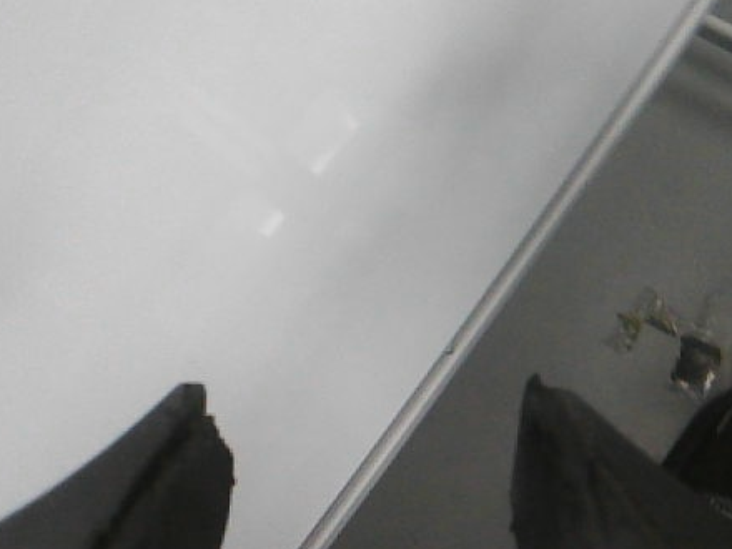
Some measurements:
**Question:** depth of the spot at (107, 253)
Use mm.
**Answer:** ~306 millimetres.

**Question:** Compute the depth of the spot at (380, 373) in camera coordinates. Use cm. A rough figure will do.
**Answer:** ~42 centimetres.

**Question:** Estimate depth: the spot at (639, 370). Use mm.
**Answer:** ~1094 millimetres.

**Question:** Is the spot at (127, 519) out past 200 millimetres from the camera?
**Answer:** No.

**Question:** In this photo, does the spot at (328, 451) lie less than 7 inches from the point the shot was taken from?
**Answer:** No.

